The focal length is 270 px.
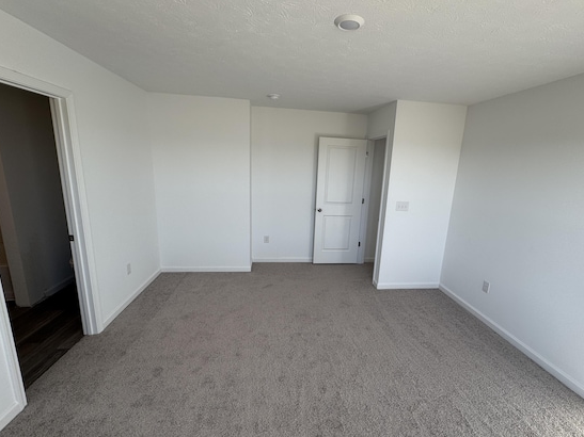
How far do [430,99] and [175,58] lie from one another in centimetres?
259

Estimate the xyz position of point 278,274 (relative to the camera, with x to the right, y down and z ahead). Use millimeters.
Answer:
(-184, 831, 4033)

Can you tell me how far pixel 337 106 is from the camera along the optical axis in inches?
144

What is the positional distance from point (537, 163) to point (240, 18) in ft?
8.58

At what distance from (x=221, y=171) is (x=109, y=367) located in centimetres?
244

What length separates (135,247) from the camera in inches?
129

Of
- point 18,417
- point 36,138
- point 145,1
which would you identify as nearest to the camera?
point 145,1

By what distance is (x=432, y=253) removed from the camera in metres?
3.55

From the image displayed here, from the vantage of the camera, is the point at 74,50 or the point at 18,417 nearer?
the point at 18,417

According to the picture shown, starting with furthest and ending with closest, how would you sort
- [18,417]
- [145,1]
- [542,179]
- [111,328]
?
[111,328]
[542,179]
[18,417]
[145,1]

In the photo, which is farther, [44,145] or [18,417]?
[44,145]

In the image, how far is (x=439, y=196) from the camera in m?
3.40

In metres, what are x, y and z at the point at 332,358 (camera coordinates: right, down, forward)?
(0.35, 1.19, 2.26)

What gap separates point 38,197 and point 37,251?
58 cm

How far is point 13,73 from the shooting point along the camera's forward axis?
1.80 metres

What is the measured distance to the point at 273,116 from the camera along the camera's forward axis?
412cm

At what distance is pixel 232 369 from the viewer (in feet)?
7.03

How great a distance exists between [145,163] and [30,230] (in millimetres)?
1326

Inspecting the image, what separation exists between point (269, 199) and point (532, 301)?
3.40 m

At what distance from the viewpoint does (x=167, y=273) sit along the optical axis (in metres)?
3.99

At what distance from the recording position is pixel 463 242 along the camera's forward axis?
10.4ft

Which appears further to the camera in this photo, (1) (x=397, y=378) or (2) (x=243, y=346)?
(2) (x=243, y=346)

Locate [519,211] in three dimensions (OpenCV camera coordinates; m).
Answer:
(2.15, -0.06, 2.44)
